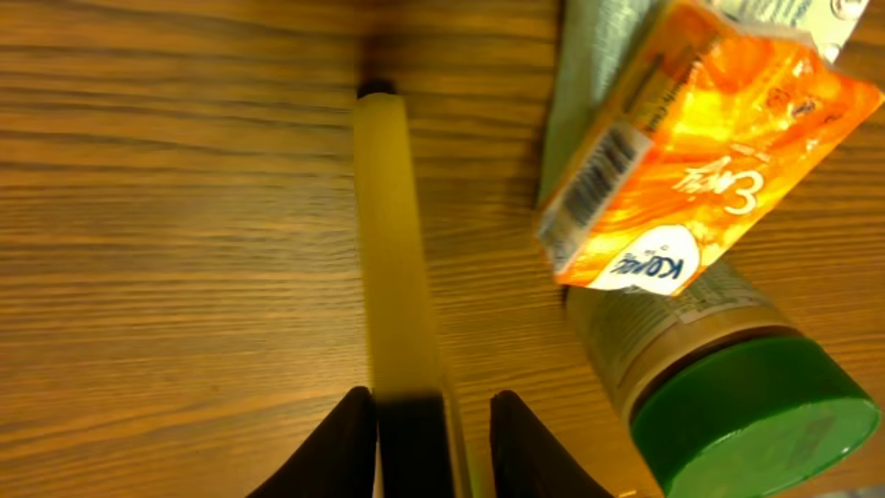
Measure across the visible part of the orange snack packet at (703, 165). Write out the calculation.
Actual size ~ 7.2 cm
Opposite edges: (627, 287), (783, 37)
Size in pixels = sqrt((783 - 627)**2 + (287 - 37)**2) = 295 px
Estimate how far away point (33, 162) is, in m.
0.127
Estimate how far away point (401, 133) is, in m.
0.120
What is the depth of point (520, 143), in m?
0.151
